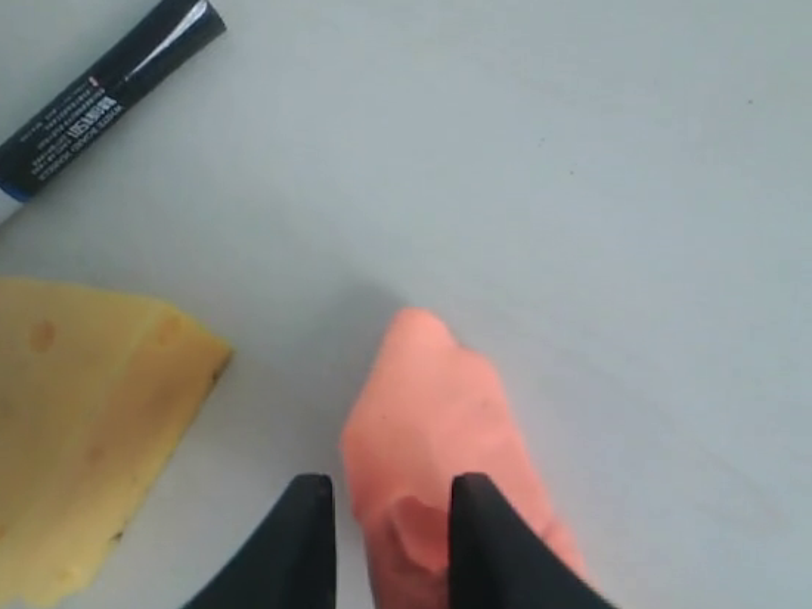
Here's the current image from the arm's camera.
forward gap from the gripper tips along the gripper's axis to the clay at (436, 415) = 31mm
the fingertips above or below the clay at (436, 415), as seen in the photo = below
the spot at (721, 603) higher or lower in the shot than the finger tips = lower
